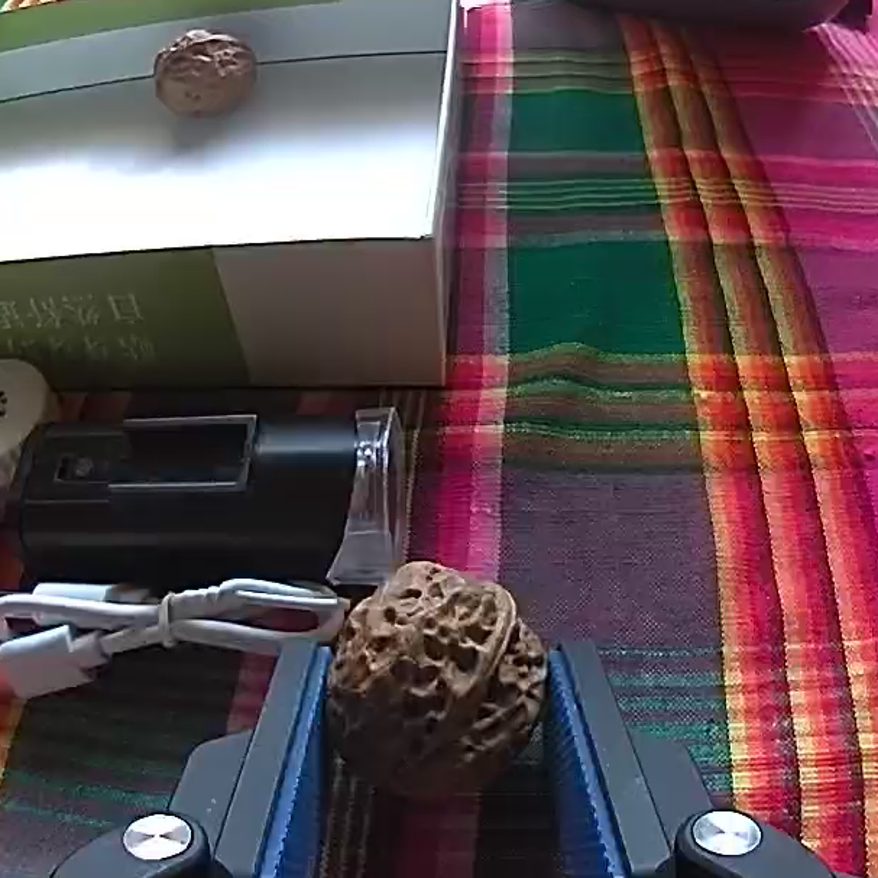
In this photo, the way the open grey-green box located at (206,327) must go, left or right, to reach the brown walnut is right.
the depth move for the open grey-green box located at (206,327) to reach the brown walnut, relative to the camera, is closer
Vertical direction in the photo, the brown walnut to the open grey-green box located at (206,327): up.
